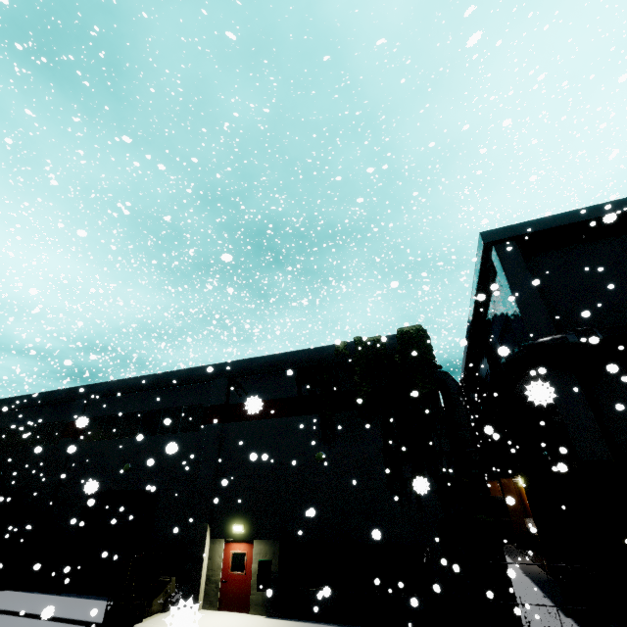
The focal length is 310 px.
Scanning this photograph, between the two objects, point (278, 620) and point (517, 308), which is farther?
point (517, 308)

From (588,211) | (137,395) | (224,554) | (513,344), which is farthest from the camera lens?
(137,395)

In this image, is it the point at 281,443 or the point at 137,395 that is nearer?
the point at 281,443

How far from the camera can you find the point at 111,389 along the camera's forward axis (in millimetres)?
20609

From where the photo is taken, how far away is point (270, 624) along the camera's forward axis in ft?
37.6

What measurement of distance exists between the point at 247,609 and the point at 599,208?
917 inches

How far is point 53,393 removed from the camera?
22.4m

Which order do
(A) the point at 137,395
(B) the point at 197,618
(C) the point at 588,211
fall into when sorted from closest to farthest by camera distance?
(B) the point at 197,618 → (C) the point at 588,211 → (A) the point at 137,395

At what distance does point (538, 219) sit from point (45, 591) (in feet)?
101

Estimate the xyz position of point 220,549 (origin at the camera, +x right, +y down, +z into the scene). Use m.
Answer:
(-4.11, 10.47, 13.93)

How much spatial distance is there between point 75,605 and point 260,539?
346 inches

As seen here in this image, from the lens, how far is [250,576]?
13.1 m

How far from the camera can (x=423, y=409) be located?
13.4 m

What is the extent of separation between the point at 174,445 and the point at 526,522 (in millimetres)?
36383

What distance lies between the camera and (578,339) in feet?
38.7

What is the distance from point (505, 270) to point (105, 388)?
24820 mm

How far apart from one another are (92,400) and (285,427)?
14.6 meters

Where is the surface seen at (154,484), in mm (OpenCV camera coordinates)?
(-8403, 9023, 16547)

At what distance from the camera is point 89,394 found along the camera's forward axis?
69.2ft

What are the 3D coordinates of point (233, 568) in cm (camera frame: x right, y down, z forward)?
(-342, 1095, 1345)

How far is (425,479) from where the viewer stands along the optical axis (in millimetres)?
3148

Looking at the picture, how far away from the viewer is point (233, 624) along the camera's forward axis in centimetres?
1152

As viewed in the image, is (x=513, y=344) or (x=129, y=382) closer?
(x=513, y=344)
